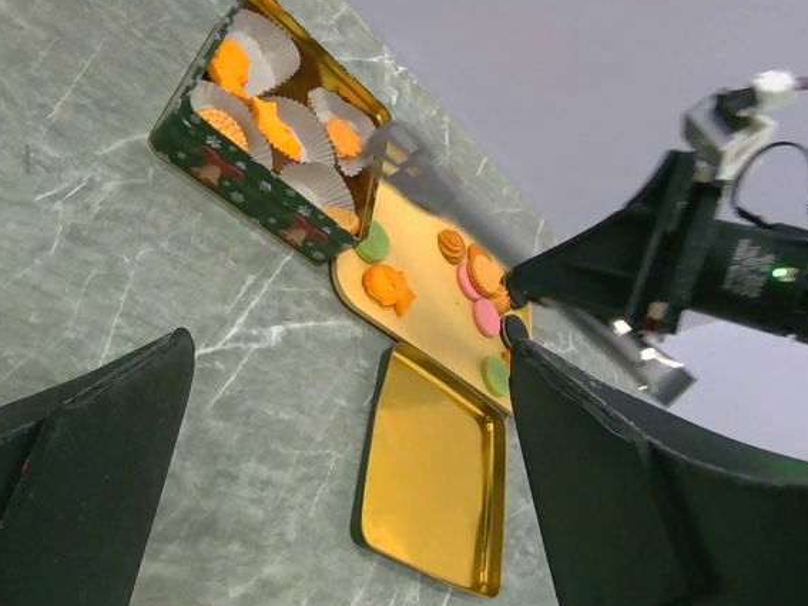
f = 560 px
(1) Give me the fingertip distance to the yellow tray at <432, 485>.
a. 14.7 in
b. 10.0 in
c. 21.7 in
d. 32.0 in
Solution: a
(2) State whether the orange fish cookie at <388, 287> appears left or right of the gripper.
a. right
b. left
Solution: a
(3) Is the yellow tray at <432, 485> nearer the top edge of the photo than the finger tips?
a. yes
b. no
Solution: b
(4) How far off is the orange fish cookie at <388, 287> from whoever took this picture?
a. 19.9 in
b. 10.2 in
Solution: a
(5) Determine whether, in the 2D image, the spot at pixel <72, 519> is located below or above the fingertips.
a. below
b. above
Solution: a
